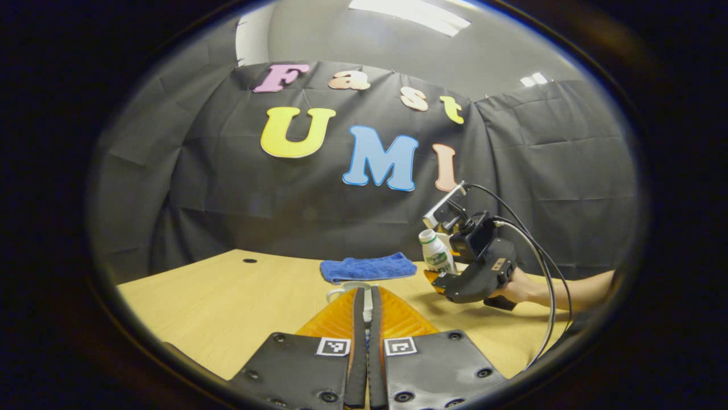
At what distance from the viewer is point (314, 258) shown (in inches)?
31.05

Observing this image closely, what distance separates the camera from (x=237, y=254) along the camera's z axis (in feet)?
2.131

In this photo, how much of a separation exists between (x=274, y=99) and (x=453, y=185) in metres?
1.149

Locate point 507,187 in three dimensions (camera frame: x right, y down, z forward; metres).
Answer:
(0.807, -0.143, 0.834)

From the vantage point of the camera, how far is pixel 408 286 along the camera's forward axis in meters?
0.517

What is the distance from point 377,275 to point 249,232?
608mm

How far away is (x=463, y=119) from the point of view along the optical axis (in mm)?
1012

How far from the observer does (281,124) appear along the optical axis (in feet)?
2.422

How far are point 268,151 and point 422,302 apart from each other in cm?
90.2

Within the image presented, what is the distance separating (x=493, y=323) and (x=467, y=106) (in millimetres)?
1500

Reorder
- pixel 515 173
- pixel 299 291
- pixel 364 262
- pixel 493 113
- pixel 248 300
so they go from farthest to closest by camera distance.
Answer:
pixel 493 113, pixel 515 173, pixel 364 262, pixel 299 291, pixel 248 300

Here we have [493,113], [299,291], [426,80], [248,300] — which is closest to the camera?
[248,300]

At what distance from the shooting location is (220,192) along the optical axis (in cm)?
66.6

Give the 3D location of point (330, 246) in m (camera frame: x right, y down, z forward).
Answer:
(-0.174, 0.193, 0.806)

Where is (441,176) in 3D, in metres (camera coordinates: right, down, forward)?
(0.400, -0.203, 0.942)

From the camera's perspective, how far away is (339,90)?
31.95 inches

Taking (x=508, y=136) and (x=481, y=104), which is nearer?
(x=508, y=136)

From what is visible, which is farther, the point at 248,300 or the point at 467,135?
the point at 467,135

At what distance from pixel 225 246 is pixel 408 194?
38.12 inches

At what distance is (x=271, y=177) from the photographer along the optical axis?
73.6cm

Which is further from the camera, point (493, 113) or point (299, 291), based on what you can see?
point (493, 113)

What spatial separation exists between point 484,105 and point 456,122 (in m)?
0.429

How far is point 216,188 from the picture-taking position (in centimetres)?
65.8
